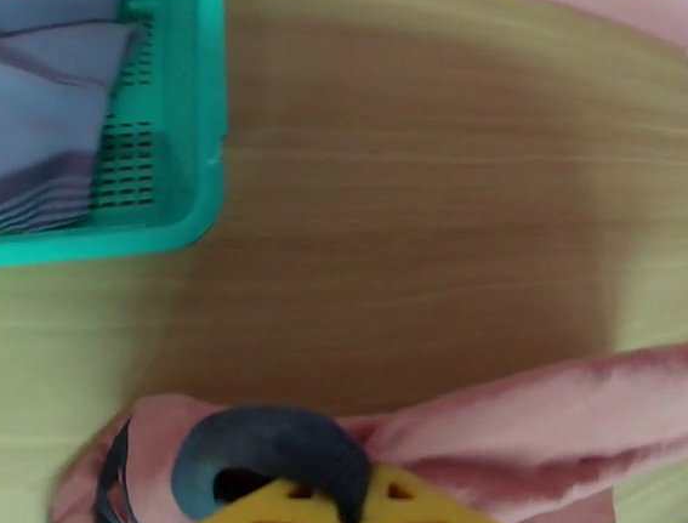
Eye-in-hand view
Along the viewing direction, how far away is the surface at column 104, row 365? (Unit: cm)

34.5 centimetres or so.

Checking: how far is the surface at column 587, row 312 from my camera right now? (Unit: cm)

Looks like 47.4 centimetres.

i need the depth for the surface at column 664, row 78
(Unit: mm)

I'd estimate 563 millimetres.

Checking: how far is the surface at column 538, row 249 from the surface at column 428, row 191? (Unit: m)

Roughly 0.126 metres in a straight line.

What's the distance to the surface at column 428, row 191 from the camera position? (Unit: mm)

Estimated at 434 millimetres.

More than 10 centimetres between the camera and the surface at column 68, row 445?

yes

